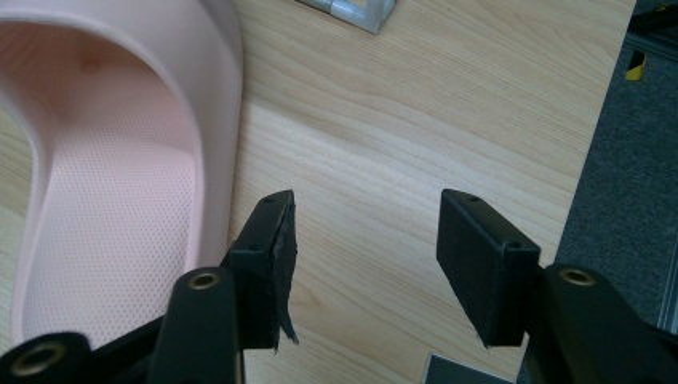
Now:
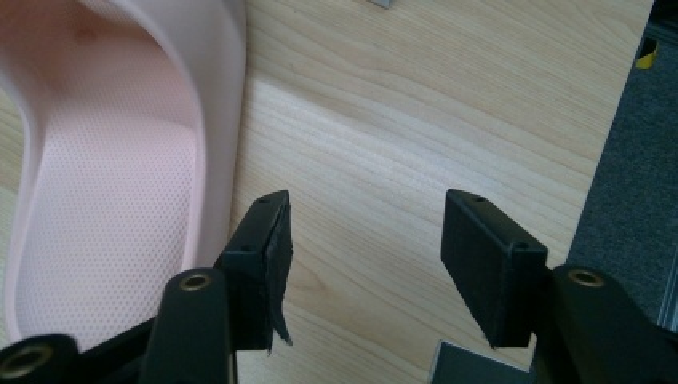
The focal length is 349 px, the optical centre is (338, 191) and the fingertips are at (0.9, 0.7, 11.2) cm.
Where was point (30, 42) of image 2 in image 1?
[39, 74]
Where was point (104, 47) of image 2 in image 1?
[108, 76]
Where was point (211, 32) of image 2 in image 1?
[208, 62]
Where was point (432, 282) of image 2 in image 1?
[422, 297]
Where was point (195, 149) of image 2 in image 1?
[194, 172]
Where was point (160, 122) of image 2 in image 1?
[161, 147]
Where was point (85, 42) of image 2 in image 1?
[90, 72]
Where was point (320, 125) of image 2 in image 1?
[313, 147]
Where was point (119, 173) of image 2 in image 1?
[122, 195]
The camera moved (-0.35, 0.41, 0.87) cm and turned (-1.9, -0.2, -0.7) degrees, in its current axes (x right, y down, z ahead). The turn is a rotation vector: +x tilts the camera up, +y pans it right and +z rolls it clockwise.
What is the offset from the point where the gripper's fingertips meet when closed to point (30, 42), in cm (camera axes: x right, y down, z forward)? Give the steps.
Same point in image 1: (39, 74)
Lens distortion: small
With the camera's turn undone = (39, 74) rotated by (1.9, 0.2, 0.7) degrees = (39, 58)
Shift in y = 58 − 42 = 16 px
Pixels from centre = 58 − 191 = -133 px
Depth = (focal length × move down − pixels from centre × move ahead) / shift = (349 × 0.41 − (-133) × 0.87) / 16 = (143.09 − (-115.71)) / 16 = 258.8 / 16 = 16.2 cm
Right of the camera = (x − centre x) × depth / focal length = (30 − 338) × 16.2 / 349 = -14.3 cm
Down from the camera = (y − centre y) × depth / focal length = (42 − 191) × 16.2 / 349 = -6.9 cm
From the fingertips = (right, down, depth) − fingertips = (-14.3, -6.9, 16.2) − (0.9, 0.7, 11.2) = (-15.2, -7.6, 5.0) cm
Would the fingertips close on that exact spot? no
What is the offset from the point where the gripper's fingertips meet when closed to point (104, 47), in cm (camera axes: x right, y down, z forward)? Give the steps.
Same point in image 1: (108, 76)
Lens distortion: small
With the camera's turn undone = (108, 76) rotated by (1.9, 0.2, 0.7) degrees = (109, 60)
Shift in y = 60 − 47 = 13 px
Pixels from centre = 60 − 191 = -131 px
Depth = (focal length × move down − pixels from centre × move ahead) / shift = (349 × 0.41 − (-131) × 0.87) / 13 = (143.09 − (-113.97)) / 13 = 257.06 / 13 = 19.8 cm
Right of the camera ≈ -13.4 cm
Down from the camera ≈ -8.3 cm
From the fingertips = (right, down, depth) − fingertips = (-13.4, -8.3, 19.8) − (0.9, 0.7, 11.2) = (-14.3, -9.0, 8.6) cm
Would the fingertips close on that exact spot? no
